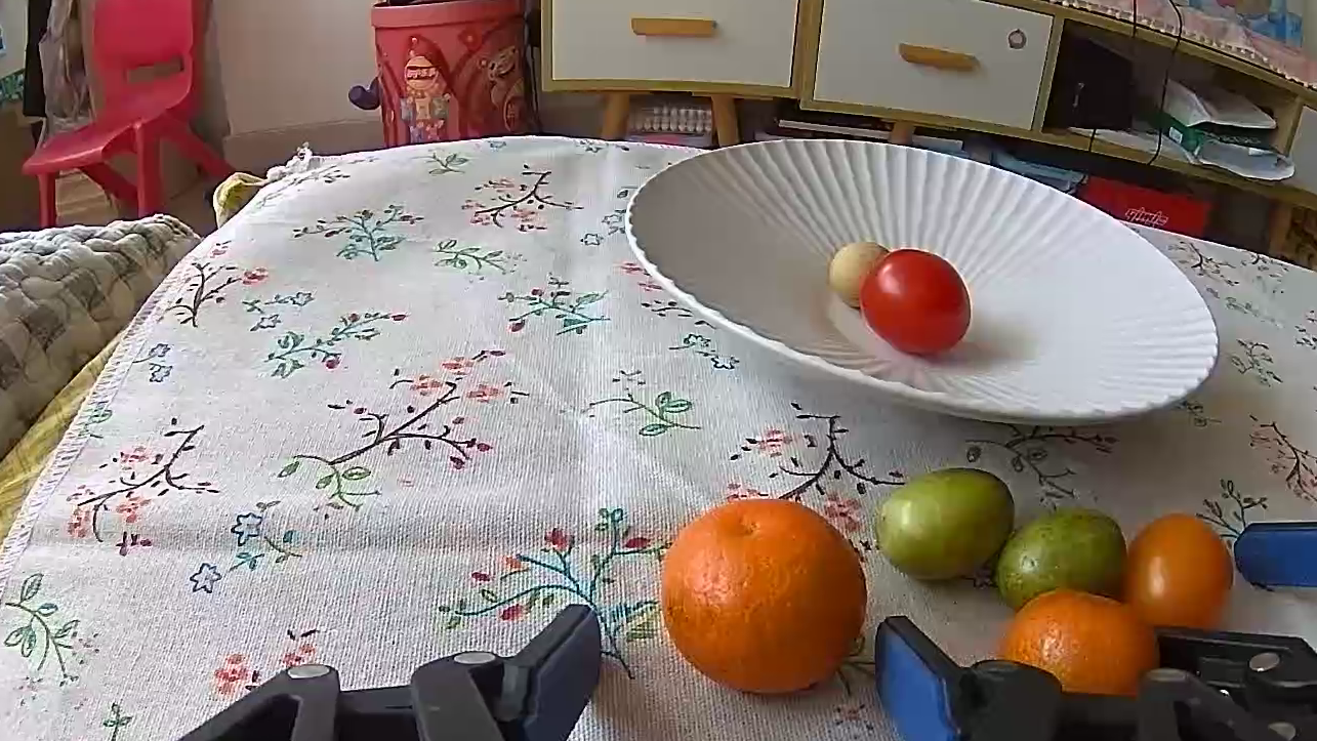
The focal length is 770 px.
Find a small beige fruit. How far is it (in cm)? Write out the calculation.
Position in the image: (854, 271)
Edges: (837, 296), (867, 241)
Size in pixels = √((867 − 837)² + (296 − 241)²) = 63 px
True size ≈ 2.3 cm
Distance from the camera = focal length × true size / size in pixels = 770 × 2.3 / 63 = 28.1 cm
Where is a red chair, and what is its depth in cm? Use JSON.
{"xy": [136, 79], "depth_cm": 88.8}
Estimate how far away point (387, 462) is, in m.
0.196
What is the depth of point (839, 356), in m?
0.239
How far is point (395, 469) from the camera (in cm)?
19.5
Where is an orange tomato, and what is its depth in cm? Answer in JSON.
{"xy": [1179, 571], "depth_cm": 16.3}
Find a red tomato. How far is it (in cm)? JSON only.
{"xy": [915, 301], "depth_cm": 24.0}
